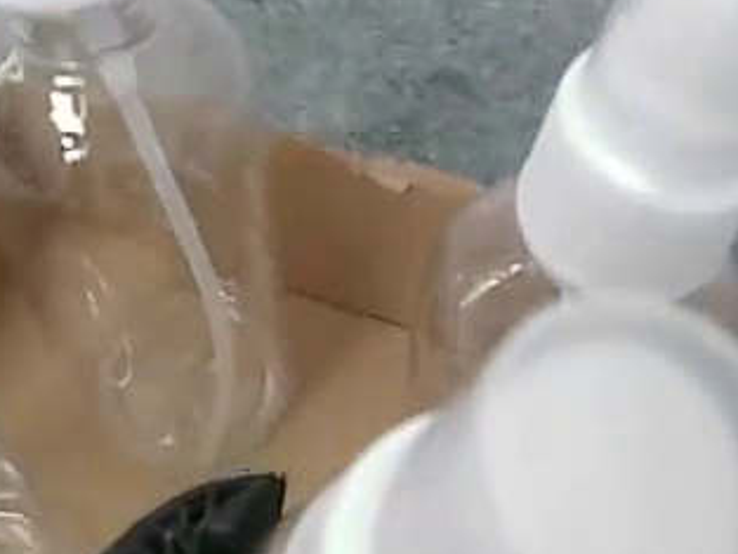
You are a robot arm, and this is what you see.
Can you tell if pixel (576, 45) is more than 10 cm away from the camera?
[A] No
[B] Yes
B
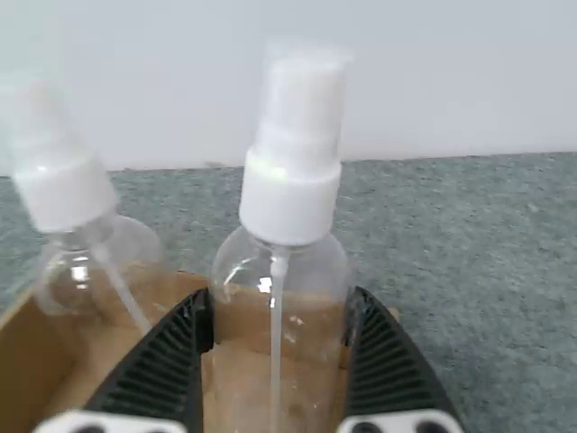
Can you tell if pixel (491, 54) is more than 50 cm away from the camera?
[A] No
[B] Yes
A
